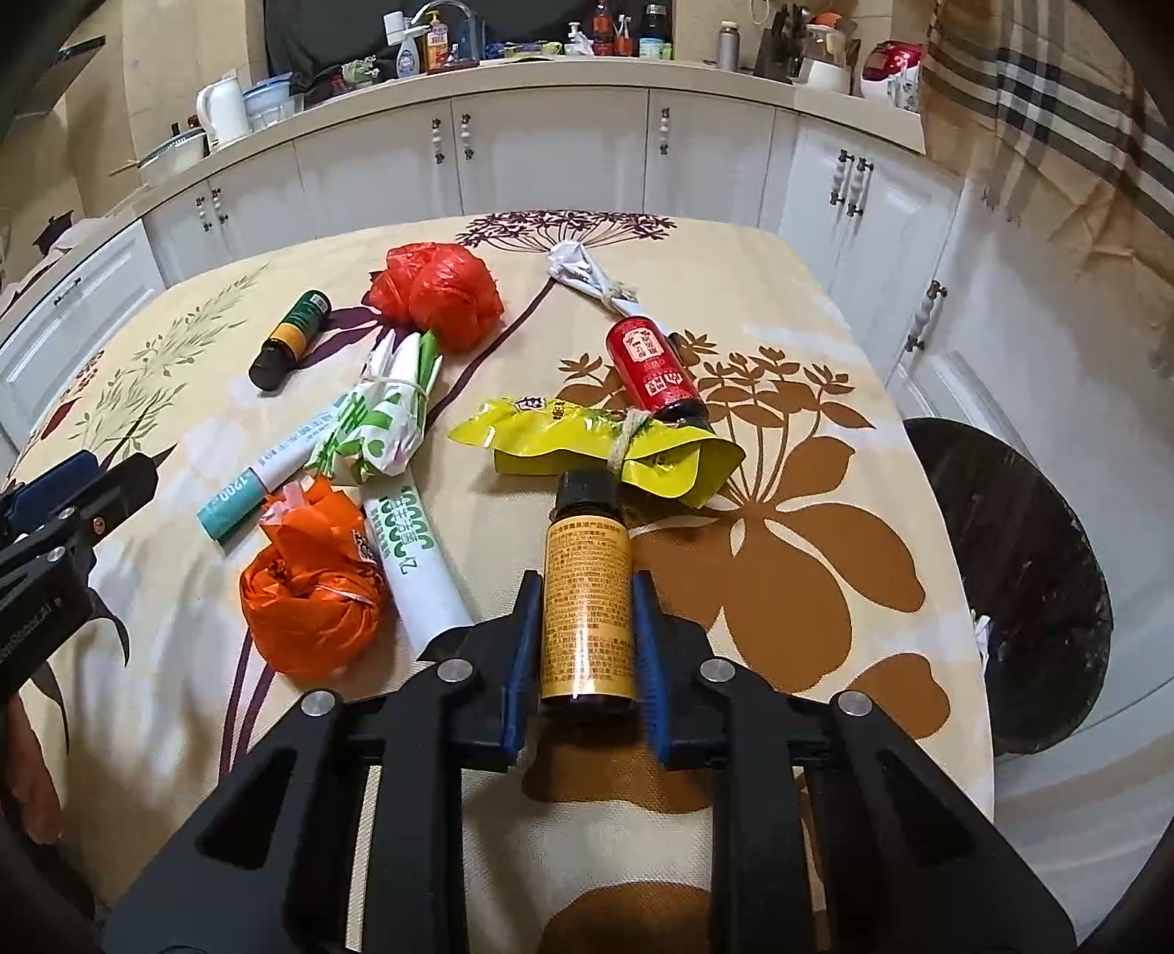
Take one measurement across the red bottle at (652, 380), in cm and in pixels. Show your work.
Real span ≈ 2.3 cm
Edges: (627, 393), (683, 365)
Span in pixels = √((683 - 627)² + (393 - 365)²) = 63 px
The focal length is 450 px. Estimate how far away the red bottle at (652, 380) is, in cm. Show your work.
Distance from the camera = focal length × real span / span in pixels = 450 × 2.3 / 63 = 16.4 cm
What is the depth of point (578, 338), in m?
0.21
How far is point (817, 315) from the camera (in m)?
0.23
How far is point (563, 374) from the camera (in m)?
0.19
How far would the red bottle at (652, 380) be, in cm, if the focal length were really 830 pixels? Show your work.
Distance from the camera = focal length × real span / span in pixels = 830 × 2.3 / 63 = 30.3 cm
